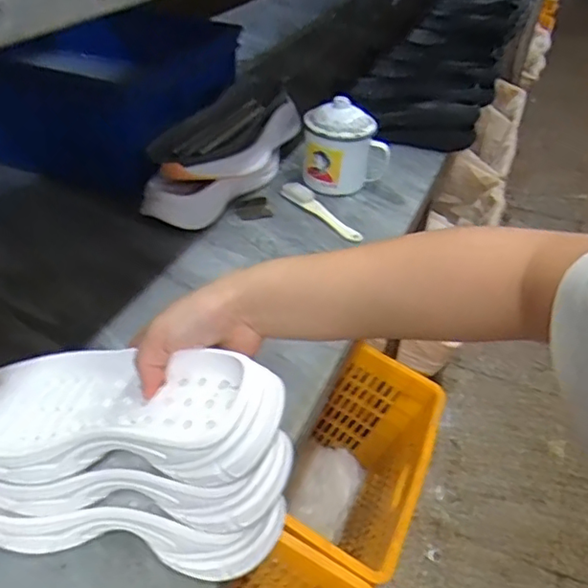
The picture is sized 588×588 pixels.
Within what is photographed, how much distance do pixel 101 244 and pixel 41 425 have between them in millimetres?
371

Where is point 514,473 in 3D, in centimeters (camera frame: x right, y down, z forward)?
(62.9, 51.2, 165.6)

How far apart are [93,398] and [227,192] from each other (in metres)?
0.42

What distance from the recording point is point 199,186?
0.78 m

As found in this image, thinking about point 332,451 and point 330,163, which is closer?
point 330,163

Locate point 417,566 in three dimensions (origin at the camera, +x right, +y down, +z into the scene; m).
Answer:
(0.299, 0.663, 1.413)

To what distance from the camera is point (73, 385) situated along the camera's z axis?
0.46m

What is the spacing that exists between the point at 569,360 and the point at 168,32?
977 millimetres

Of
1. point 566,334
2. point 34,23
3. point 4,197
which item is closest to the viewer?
point 34,23

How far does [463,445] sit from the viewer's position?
1.72 m

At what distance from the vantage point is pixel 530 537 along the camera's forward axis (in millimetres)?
1498

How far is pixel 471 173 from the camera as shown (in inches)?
82.69

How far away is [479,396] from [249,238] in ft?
4.27

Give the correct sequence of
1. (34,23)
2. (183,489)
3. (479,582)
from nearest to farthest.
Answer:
1. (34,23)
2. (183,489)
3. (479,582)

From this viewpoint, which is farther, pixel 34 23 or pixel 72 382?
pixel 72 382

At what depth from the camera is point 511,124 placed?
7.959ft

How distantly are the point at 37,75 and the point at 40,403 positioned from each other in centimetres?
57.7

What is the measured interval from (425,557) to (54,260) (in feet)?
3.80

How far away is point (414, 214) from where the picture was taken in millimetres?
901

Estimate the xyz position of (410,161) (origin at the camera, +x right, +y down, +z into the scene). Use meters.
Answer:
(0.206, -0.235, 1.034)

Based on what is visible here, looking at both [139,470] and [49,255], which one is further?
[49,255]

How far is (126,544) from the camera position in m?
0.45

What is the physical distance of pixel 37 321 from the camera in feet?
2.11
